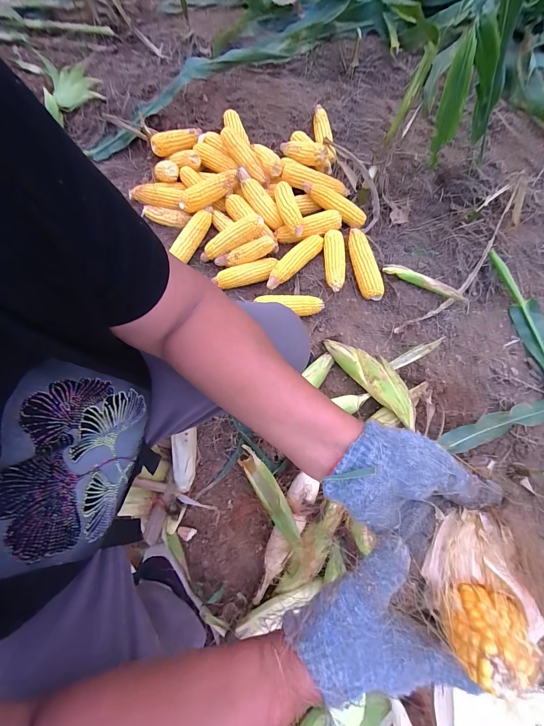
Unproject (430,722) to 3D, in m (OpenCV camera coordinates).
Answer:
(0.296, 0.672, 0.568)

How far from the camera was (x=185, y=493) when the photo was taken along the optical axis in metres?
0.696

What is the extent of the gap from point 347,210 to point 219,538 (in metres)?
0.934

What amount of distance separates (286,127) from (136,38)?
0.842 m

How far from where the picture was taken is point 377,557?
0.237 meters

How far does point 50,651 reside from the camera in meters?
0.263

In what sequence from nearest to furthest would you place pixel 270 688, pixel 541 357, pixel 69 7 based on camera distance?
1. pixel 270 688
2. pixel 541 357
3. pixel 69 7

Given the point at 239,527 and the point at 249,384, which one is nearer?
the point at 249,384

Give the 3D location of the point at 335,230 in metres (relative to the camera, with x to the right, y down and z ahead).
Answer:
(0.178, -0.372, 0.852)

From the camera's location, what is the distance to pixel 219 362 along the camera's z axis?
280 millimetres

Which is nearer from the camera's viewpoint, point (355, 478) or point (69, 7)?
point (355, 478)

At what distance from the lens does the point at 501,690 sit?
162mm

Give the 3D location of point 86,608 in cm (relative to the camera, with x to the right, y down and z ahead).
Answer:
(-19.1, 25.2, 31.2)

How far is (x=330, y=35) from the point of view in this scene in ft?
3.781

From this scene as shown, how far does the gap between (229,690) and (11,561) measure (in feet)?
0.579

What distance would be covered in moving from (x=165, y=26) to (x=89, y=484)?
182.7 cm

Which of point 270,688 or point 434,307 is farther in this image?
point 434,307

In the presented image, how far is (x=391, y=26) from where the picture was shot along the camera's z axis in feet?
3.562

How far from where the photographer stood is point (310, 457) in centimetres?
25.9

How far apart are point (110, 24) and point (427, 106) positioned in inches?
52.06

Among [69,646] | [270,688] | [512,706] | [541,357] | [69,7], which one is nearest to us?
[270,688]

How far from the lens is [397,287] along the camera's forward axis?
85.2 centimetres

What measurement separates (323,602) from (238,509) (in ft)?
1.593
